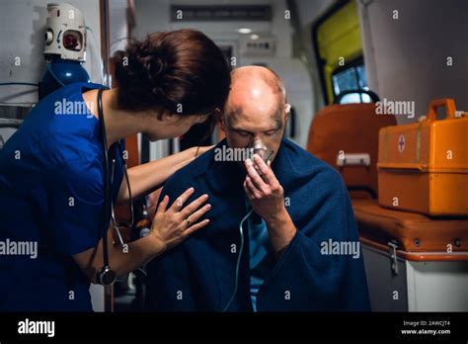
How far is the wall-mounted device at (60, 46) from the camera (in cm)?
140.0
